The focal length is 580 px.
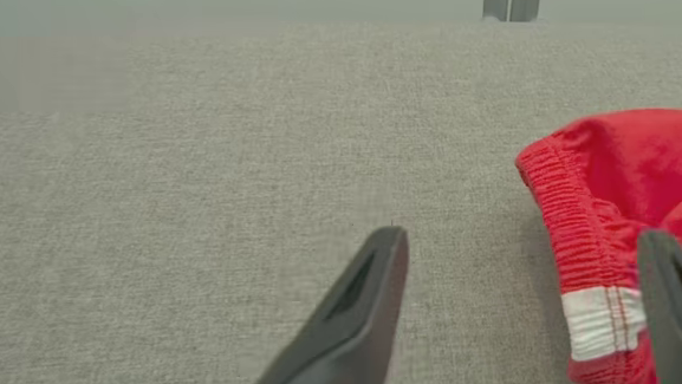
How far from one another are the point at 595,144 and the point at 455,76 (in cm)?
17.4

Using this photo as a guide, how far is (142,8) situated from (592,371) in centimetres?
74.1

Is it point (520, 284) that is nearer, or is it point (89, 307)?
point (520, 284)

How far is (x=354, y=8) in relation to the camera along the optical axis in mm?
758

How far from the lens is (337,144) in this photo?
31.1cm

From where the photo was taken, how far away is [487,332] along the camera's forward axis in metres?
0.21

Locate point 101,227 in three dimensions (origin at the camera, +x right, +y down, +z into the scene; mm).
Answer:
(-100, 16, 284)

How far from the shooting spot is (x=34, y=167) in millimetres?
327

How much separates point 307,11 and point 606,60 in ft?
1.54

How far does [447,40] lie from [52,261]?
0.27m

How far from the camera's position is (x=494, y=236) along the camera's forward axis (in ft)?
0.81

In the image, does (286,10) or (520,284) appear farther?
(286,10)

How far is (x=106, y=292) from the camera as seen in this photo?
0.25 meters

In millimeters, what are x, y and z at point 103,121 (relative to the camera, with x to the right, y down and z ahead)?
(-123, -38, 353)

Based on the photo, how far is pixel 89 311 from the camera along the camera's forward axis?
24.8 cm

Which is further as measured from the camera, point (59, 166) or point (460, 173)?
point (59, 166)

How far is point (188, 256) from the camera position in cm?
26.2

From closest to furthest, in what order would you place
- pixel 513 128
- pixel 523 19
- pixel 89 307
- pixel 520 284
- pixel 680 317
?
pixel 680 317 → pixel 520 284 → pixel 89 307 → pixel 513 128 → pixel 523 19

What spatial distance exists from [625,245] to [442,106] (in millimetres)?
184

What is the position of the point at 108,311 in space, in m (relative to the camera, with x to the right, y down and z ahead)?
(-0.085, 0.046, 0.247)

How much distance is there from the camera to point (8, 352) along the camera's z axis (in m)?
0.24

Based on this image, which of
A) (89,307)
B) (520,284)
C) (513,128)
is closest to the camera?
(520,284)

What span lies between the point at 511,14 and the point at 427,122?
0.50 meters
